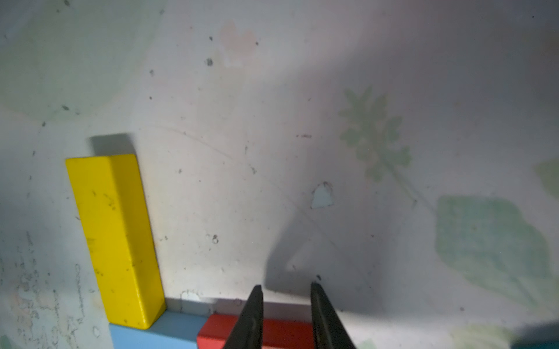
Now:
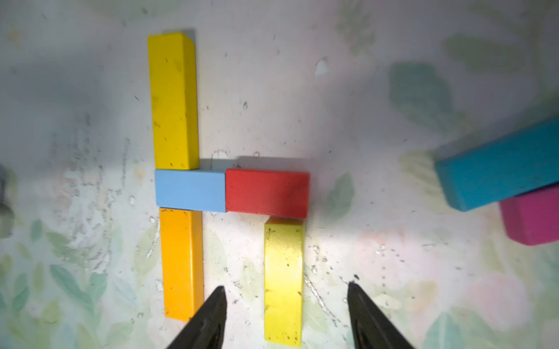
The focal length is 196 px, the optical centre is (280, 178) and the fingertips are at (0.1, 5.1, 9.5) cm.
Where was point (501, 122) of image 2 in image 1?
out of view
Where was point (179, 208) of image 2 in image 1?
out of view
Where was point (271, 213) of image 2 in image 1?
out of view
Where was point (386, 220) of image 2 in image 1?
out of view
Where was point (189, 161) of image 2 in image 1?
[149, 316]
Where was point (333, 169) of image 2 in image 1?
[348, 333]
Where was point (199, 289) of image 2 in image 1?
out of view
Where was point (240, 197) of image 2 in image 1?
out of view
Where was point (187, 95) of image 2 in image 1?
[130, 239]
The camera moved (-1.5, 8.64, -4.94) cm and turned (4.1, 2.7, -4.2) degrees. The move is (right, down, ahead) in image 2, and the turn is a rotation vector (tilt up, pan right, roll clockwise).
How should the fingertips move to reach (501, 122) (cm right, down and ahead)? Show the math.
Match in image 1: out of view, so can't triangulate
Estimated depth ≈ 12.0 cm
Right of the camera = (x - centre x) * depth / focal length = (501 - 280) * 12.0 / 196 = 13.5 cm
Down from the camera = (y - centre y) * depth / focal length = (122 - 178) * 12.0 / 196 = -3.4 cm
Offset = (right, down, depth) - fingertips = (13.5, -3.4, 12.0) - (0.1, 5.1, 9.5) = (13.4, -8.5, 2.5) cm
Would closing now pinch that exact spot? no
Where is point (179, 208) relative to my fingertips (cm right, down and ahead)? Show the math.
Match in image 1: out of view, so can't triangulate
Estimated depth ≈ 15.7 cm
Right of the camera ≈ -8.1 cm
Down from the camera ≈ 2.2 cm
Offset = (right, down, depth) - fingertips = (-8.1, 2.2, 15.7) - (0.1, 5.1, 9.5) = (-8.2, -2.9, 6.2) cm
Would closing now pinch that exact spot? no
